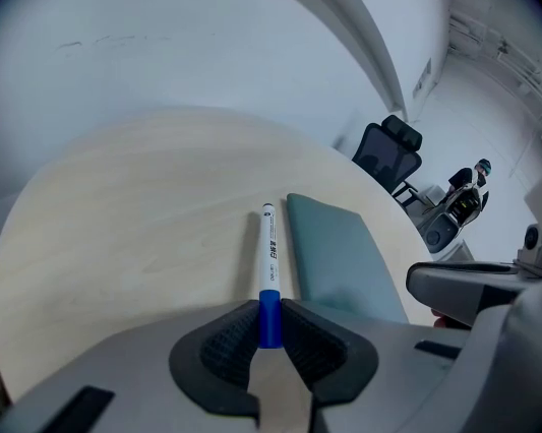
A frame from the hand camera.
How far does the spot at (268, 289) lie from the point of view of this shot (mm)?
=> Estimated at 108 millimetres.
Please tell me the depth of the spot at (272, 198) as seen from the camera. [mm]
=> It's about 232 millimetres away.
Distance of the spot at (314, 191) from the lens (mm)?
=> The camera is 295 millimetres from the spot at (314, 191).
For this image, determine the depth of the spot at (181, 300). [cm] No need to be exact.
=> 11 centimetres or so.
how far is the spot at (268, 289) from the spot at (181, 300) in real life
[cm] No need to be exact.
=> Somewhere around 8 centimetres.
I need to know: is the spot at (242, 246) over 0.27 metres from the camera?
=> No.
